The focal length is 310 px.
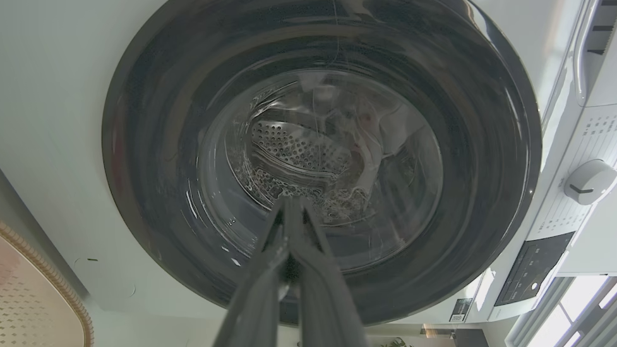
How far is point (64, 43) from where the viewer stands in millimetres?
287

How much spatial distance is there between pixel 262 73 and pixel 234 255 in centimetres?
24.4

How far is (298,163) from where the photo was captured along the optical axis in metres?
0.391

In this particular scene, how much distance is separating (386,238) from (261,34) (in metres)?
0.289

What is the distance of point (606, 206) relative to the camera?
403mm

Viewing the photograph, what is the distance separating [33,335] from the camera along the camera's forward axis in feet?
1.170

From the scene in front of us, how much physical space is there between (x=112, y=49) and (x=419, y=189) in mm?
356

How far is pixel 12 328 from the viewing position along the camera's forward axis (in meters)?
0.346

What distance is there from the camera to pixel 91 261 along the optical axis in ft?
1.399

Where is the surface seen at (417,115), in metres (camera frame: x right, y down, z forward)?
(0.115, -0.060, 0.337)

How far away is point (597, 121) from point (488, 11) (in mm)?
192

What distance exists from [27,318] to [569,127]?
2.242 feet

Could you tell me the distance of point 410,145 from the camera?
0.355 m

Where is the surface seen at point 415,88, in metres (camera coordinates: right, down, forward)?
(0.104, -0.081, 0.310)

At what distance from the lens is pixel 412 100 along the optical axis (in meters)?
0.318

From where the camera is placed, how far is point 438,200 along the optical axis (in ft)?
1.172

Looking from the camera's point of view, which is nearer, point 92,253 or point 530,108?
point 530,108

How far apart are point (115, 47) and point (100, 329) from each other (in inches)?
20.26

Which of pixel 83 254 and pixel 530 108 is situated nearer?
pixel 530 108

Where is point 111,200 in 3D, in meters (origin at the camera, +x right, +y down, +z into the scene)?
(-0.250, 0.034, 0.370)
